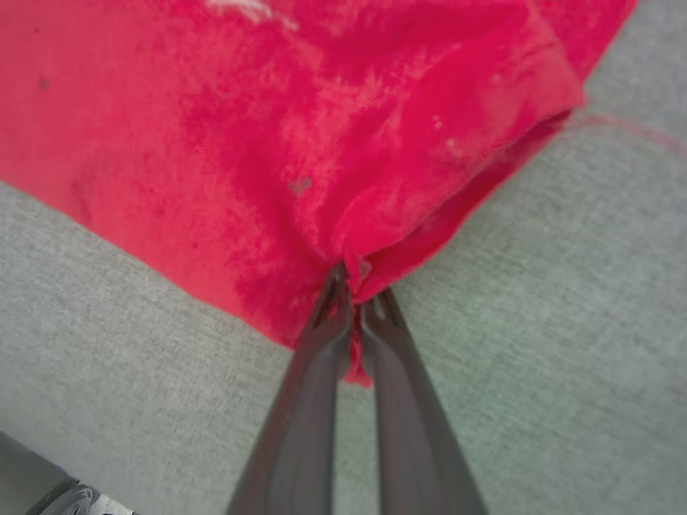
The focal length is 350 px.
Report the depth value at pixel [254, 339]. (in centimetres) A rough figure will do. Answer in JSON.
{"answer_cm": 10}
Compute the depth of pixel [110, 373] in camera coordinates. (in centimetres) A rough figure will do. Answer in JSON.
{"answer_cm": 12}
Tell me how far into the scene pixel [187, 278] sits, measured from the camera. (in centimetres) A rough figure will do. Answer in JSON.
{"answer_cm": 10}
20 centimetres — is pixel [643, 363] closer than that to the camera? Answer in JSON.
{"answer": true}
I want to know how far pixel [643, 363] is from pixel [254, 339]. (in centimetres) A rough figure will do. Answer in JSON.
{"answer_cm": 11}
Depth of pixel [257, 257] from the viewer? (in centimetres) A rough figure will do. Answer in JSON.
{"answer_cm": 10}
